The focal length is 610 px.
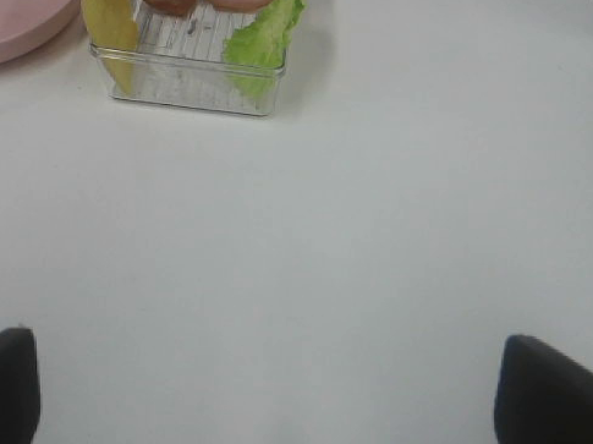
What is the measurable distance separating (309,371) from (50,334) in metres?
0.14

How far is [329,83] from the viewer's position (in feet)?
1.55

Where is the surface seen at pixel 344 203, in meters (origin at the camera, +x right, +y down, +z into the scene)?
(0.032, -0.012, 0.408)

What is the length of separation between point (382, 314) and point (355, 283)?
25 mm

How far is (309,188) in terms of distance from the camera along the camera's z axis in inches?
16.23

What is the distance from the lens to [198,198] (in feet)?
1.30

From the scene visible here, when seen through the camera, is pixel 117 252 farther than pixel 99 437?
Yes

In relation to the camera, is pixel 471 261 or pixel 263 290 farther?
pixel 471 261

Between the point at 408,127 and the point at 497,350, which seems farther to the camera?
the point at 408,127

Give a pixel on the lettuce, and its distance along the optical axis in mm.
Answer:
[269,18], 435 mm

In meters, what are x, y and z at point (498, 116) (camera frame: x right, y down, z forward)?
(0.153, -0.080, 0.472)

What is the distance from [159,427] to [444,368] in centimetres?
15.9

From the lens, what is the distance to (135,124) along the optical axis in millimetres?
427

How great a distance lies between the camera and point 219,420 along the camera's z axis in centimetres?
31.9

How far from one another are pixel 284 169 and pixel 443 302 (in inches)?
5.37

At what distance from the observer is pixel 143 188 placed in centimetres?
39.6

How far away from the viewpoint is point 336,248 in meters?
0.39

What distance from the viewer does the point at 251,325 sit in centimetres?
35.1
